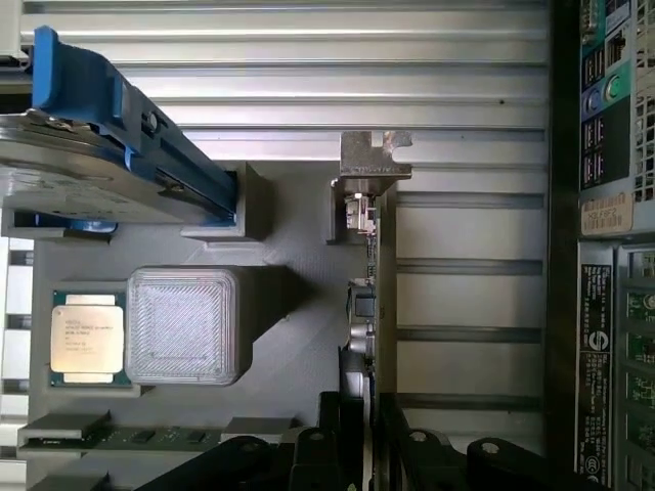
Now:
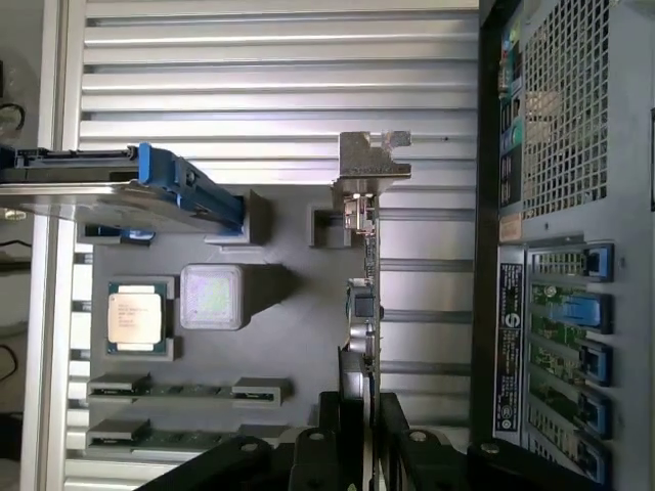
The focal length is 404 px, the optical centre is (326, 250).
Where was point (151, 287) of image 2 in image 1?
[111, 298]
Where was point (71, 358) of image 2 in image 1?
[4, 391]
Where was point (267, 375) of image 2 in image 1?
[268, 415]
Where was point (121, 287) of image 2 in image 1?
[69, 297]
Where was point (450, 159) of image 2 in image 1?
[509, 128]
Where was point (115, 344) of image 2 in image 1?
[60, 374]
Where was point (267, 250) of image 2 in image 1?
[268, 246]
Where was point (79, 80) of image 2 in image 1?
[16, 20]
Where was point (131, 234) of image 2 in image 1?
[86, 226]
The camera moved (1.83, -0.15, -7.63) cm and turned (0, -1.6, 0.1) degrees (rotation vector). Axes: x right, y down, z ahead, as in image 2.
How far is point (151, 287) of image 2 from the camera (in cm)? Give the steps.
In image 1: (111, 298)
Lens distortion: small
With the camera's turn undone = (111, 298) rotated by (0, 1.6, -0.1) degrees = (125, 298)
Disparity in x = 125 - 151 = -26 px
Pixels from centre = 125 - 326 = -201 px
Depth = (focal length × move right - pixels from centre × move ahead) / disparity = (404 × 1.83 - (-201) × (-7.63)) / (-26) = (739.32 - 1533.63) / (-26) = -794.31 / (-26) = 30.6 cm
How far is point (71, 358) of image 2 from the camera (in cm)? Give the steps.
In image 1: (4, 391)
Lens distortion: small
With the camera's turn undone = (4, 391) rotated by (0, 1.6, -0.1) degrees = (22, 389)
Disparity in x = 22 - 71 = -49 px
Pixels from centre = 22 - 326 = -304 px
Depth = (focal length × move right - pixels from centre × move ahead) / disparity = (404 × 1.83 - (-304) × (-7.63)) / (-49) = (739.32 - 2319.52) / (-49) = -1580.2 / (-49) = 32.2 cm
